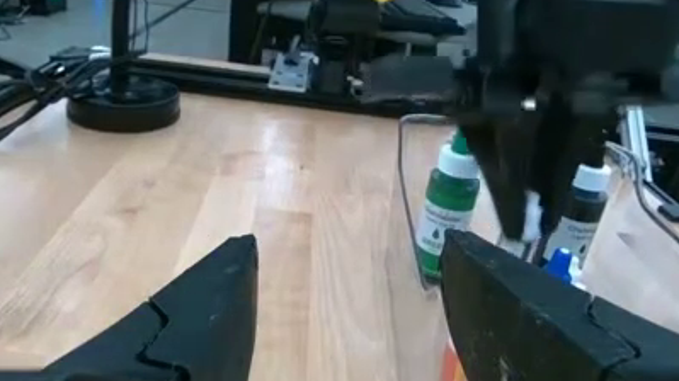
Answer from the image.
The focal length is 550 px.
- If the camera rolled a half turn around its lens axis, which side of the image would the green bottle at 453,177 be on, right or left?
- left
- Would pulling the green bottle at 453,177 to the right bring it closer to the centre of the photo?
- no
